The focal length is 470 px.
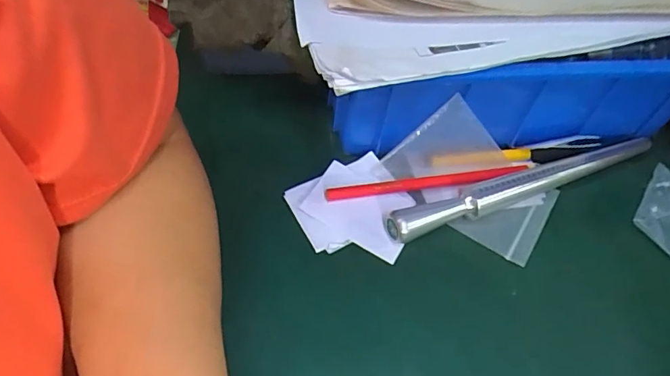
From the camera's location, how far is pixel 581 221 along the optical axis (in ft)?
1.128

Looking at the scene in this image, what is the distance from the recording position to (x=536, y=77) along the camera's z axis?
0.318 metres

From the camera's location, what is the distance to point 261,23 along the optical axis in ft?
1.089

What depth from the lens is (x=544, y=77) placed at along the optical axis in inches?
12.58

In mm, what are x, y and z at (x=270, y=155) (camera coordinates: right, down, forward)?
(-53, -26, 376)

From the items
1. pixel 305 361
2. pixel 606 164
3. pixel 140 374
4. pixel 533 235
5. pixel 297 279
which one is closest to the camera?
pixel 140 374

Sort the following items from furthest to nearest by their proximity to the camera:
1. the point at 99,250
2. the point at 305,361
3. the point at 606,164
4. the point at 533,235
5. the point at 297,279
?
the point at 606,164
the point at 533,235
the point at 297,279
the point at 305,361
the point at 99,250

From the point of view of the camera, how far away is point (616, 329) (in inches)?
11.74

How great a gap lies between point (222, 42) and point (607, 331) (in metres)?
0.318

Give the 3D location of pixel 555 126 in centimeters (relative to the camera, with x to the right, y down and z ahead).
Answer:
(16.9, -4.7, 36.6)

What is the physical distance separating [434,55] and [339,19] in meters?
0.070

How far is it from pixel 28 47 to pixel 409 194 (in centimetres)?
25.5

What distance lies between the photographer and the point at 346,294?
294mm

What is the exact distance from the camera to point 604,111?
1.175 feet

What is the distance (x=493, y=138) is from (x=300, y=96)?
160 mm

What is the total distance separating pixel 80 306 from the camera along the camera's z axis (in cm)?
20.5

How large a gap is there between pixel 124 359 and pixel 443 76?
234mm

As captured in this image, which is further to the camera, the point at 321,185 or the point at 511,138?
the point at 511,138

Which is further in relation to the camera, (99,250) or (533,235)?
(533,235)

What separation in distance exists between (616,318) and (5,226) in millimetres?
335

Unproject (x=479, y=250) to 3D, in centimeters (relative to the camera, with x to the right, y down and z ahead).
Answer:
(9.8, 4.2, 32.0)

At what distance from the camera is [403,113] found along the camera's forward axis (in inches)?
12.69

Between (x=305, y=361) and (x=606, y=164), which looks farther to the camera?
(x=606, y=164)
